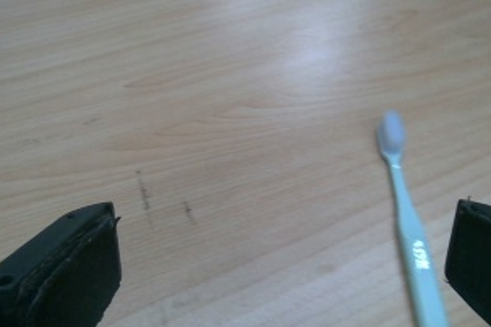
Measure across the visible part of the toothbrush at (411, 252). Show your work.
Actual size ≈ 1.3 cm
Endpoints: (403, 255), (428, 249)
Size in pixels = √((428 − 403)² + (255 − 249)²) = 26 px
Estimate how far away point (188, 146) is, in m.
0.22
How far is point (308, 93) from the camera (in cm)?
24.9
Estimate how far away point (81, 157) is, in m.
0.22
